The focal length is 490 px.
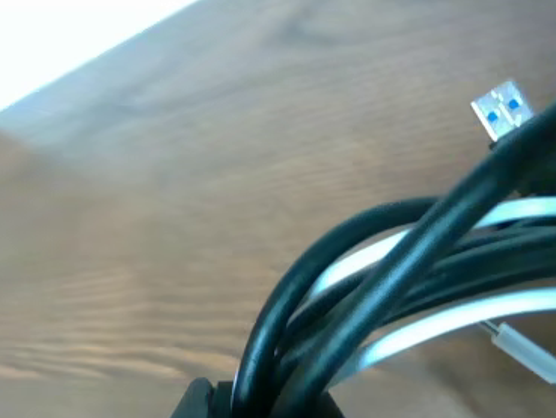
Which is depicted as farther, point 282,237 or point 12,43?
point 12,43

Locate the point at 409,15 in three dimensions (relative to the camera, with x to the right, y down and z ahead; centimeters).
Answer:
(8.3, -12.2, 32.0)

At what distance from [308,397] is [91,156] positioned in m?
0.445

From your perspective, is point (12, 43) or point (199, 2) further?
point (12, 43)

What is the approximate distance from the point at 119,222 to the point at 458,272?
14.34 inches

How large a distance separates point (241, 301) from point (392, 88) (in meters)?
0.160

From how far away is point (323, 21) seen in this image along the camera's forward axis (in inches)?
14.25

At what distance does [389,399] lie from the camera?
23.4 centimetres

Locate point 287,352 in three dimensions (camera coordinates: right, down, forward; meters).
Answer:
(0.002, 0.025, 0.084)

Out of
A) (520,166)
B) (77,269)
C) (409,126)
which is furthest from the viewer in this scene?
(77,269)

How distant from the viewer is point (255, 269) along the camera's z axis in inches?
12.13

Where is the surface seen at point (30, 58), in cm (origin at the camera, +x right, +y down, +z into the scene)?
(-28.2, -17.2, 55.4)

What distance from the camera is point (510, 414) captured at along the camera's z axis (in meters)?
0.206

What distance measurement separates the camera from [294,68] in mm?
359

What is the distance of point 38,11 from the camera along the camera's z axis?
494 mm

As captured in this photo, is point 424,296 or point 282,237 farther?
point 282,237

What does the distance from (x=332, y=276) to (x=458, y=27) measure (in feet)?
0.844

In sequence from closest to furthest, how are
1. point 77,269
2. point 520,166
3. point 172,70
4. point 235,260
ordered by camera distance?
point 520,166
point 235,260
point 77,269
point 172,70

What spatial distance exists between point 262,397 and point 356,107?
0.849ft

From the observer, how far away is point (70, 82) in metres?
0.552

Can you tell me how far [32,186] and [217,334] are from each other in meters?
0.320

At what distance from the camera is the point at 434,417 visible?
0.221m

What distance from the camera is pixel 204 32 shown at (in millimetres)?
441
